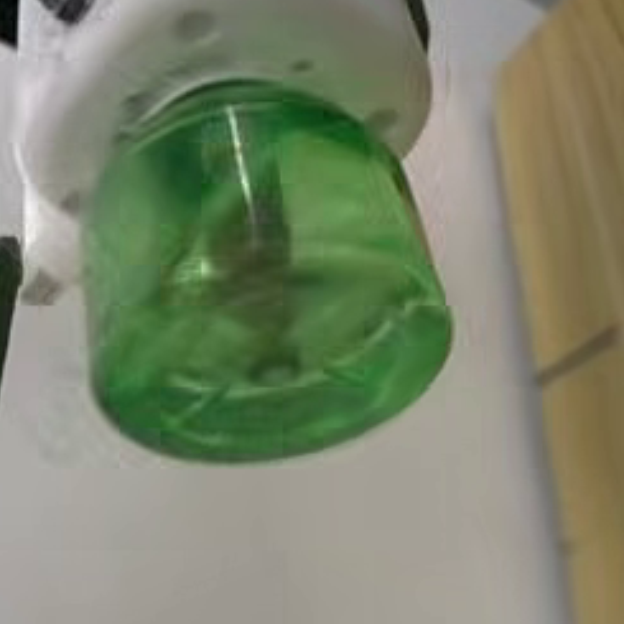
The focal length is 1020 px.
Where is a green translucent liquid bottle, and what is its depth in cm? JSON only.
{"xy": [263, 291], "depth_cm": 11.5}
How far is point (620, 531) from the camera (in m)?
0.324
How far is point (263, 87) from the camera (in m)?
0.133
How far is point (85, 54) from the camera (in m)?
0.127
